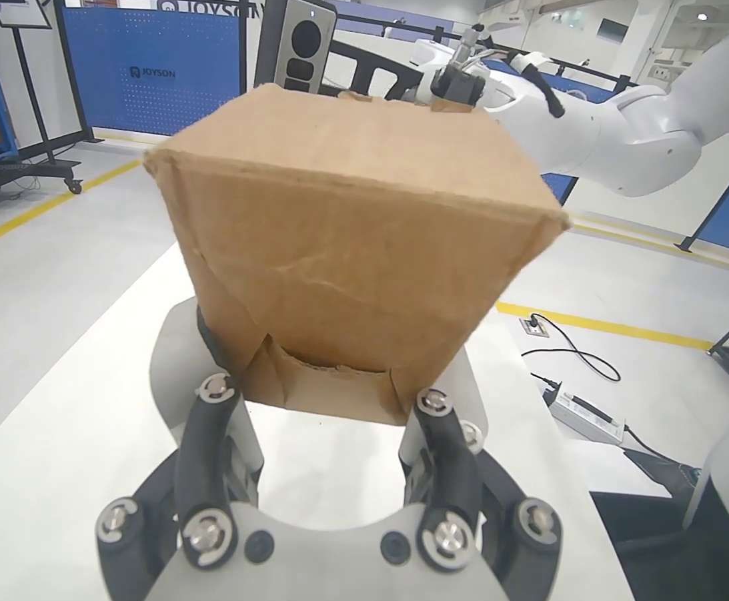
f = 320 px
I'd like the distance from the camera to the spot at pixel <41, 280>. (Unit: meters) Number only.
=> 1.201
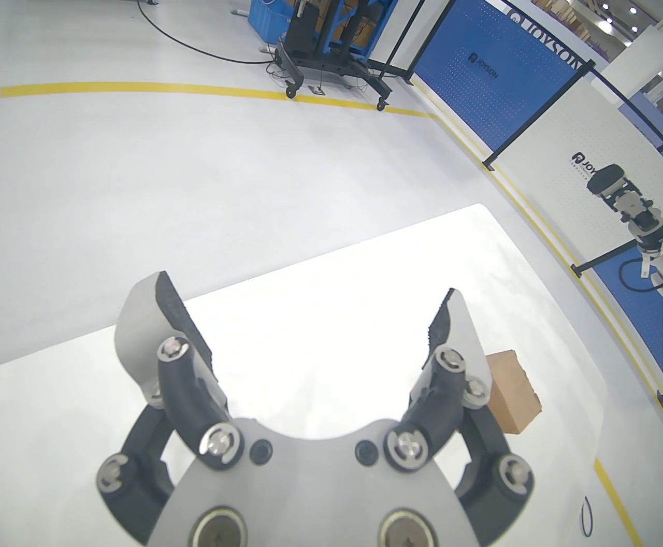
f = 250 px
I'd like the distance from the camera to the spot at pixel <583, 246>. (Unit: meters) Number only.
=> 2.257
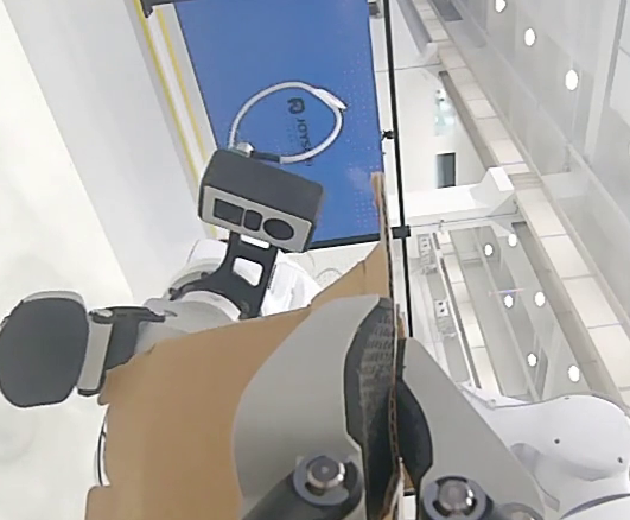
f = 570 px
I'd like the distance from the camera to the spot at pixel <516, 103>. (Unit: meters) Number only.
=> 7.126
